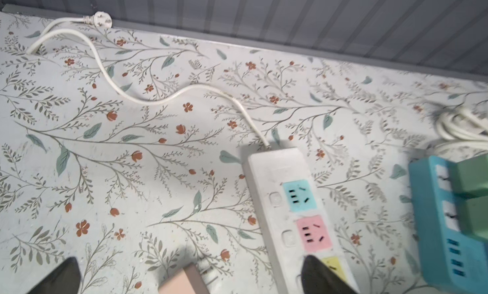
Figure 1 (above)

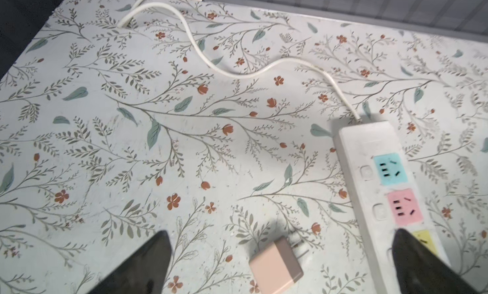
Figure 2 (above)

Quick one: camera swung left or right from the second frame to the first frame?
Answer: right
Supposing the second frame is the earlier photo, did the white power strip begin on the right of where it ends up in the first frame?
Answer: yes
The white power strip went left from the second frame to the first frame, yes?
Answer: yes
